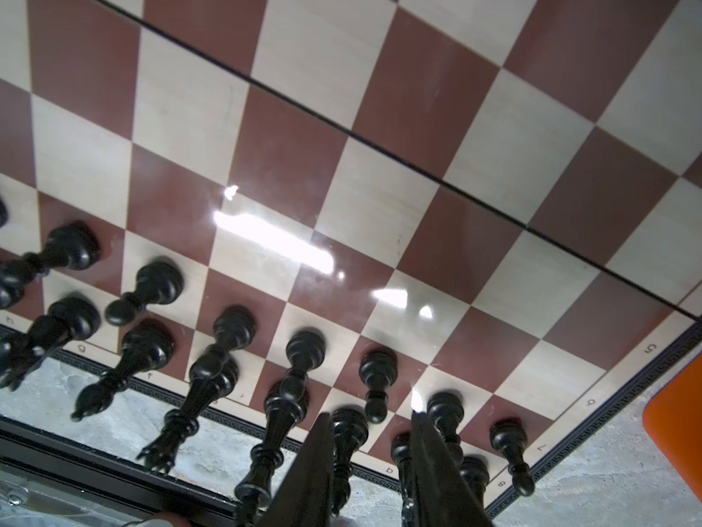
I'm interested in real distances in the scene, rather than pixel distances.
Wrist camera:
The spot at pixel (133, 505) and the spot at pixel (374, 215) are 278 millimetres apart.
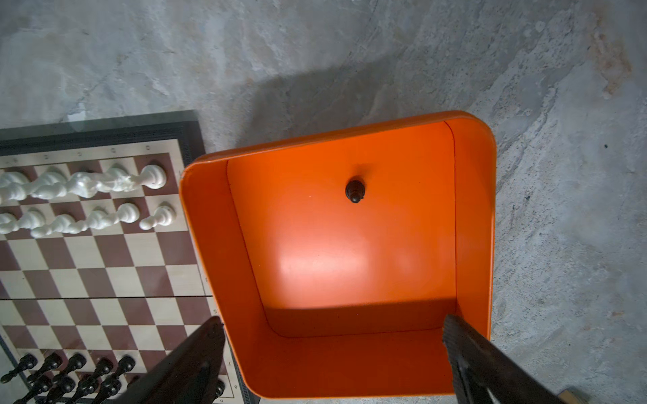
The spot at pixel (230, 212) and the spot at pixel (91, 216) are 118 millimetres apart.
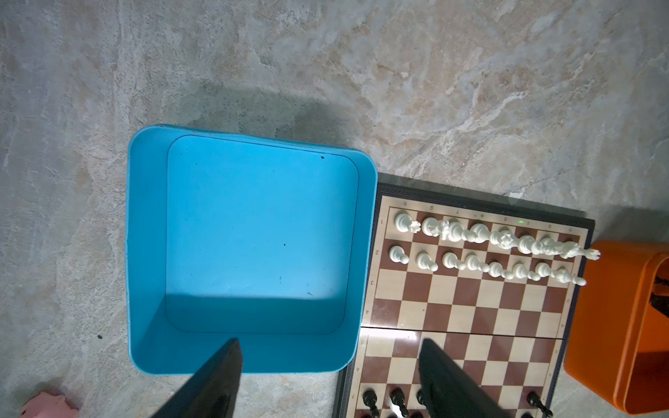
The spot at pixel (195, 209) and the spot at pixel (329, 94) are 169 millimetres apart.
